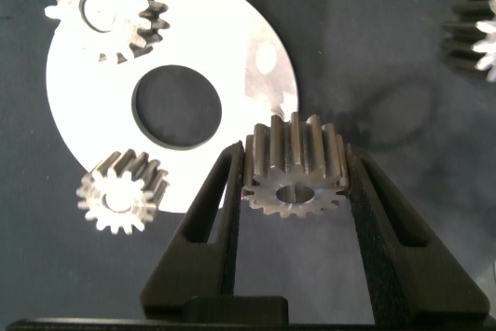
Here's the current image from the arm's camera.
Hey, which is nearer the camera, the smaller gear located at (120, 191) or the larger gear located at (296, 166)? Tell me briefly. Going with the larger gear.
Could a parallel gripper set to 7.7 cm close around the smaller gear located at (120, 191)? yes
